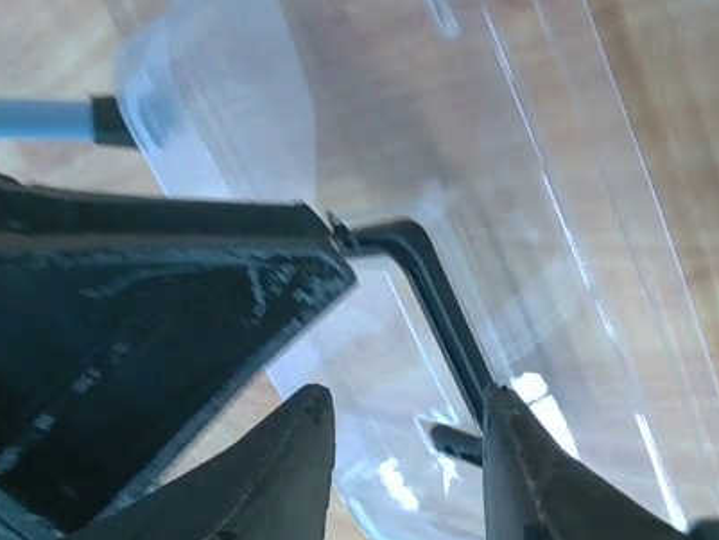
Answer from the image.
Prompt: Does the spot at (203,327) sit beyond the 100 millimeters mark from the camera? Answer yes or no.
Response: yes

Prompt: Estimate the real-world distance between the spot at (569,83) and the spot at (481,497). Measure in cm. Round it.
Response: 17

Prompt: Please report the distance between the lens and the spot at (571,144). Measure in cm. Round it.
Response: 17

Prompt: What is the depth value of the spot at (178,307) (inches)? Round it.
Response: 6

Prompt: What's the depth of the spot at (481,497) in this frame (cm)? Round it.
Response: 28

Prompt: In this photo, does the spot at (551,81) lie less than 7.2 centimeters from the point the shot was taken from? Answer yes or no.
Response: no

